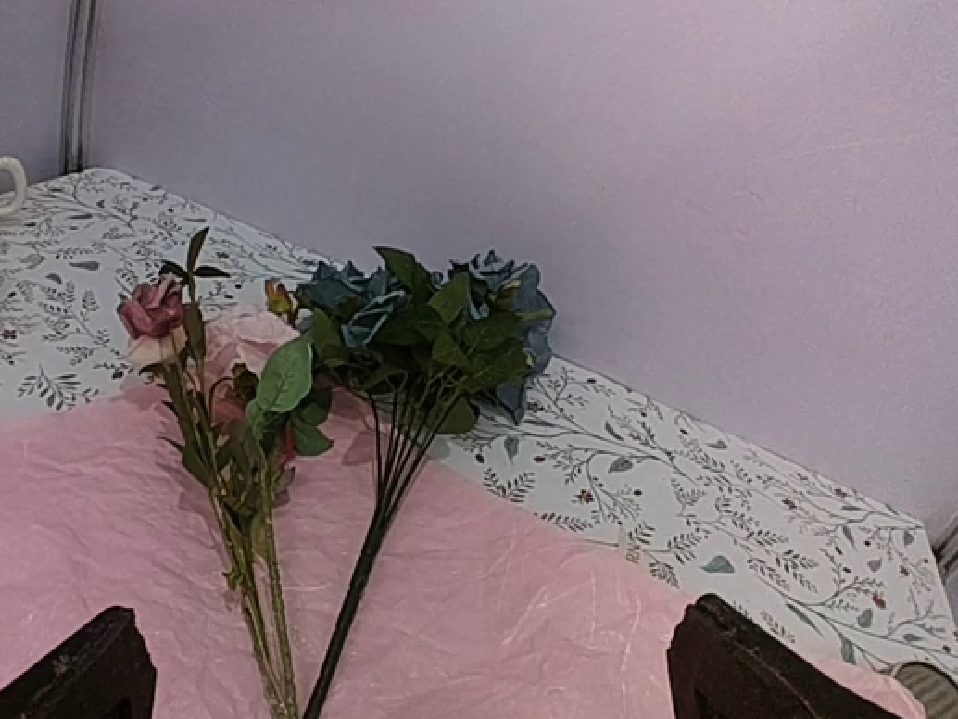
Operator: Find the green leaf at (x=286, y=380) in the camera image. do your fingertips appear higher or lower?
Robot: In the camera image, the fingertips appear lower than the green leaf at (x=286, y=380).
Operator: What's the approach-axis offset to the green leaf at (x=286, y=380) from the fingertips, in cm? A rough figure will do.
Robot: 28 cm in the pointing direction.
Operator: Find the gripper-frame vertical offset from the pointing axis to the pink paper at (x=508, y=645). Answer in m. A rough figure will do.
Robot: The up/down offset of the pink paper at (x=508, y=645) from the tool axis, in the gripper's frame, is 0.20 m down.
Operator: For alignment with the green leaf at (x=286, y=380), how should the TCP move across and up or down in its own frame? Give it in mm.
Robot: Aligning the claw with the green leaf at (x=286, y=380) in the gripper's frame takes 74 mm left and 112 mm down.
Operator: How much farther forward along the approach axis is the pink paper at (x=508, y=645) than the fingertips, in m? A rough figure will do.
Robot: 0.14 m or so.
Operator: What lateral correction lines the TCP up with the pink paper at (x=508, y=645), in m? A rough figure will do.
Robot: 0.06 m right or so.
